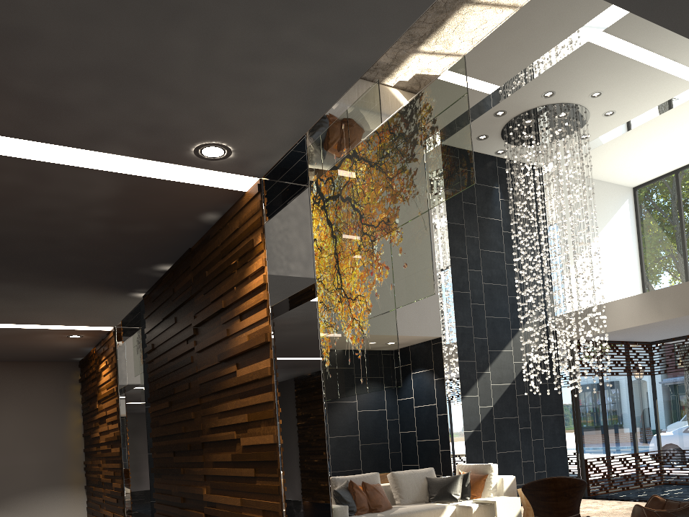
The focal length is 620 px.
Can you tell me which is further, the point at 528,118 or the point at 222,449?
the point at 528,118

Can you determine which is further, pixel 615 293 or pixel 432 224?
pixel 615 293

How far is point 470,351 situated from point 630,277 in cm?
457

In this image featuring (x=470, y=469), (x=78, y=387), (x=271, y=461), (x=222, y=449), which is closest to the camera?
(x=271, y=461)

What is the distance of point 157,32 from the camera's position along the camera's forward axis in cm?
247

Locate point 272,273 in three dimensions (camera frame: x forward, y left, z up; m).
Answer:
(3.55, 0.41, -0.09)

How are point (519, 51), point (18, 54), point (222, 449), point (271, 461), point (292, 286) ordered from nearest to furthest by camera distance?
point (18, 54)
point (271, 461)
point (292, 286)
point (222, 449)
point (519, 51)

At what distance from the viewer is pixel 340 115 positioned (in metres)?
3.11

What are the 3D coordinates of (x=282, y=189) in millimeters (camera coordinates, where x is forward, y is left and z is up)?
(3744, 356, 374)

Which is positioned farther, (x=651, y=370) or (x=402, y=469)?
(x=651, y=370)

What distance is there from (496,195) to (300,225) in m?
7.94

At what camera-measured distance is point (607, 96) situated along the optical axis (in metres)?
9.75

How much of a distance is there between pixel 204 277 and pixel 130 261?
87cm

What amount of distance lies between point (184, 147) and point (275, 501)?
1.89 metres

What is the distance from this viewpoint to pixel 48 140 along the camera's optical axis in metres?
3.12

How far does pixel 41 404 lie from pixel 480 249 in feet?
24.0

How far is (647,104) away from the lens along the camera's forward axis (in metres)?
10.1

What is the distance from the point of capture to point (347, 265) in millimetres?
5199

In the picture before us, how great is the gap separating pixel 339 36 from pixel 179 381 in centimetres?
318

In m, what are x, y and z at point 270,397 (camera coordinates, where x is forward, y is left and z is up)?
(3.33, 0.41, -0.75)

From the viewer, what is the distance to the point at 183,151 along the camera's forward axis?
333 cm

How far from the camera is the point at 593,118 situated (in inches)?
407

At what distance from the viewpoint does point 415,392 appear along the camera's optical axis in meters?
10.1
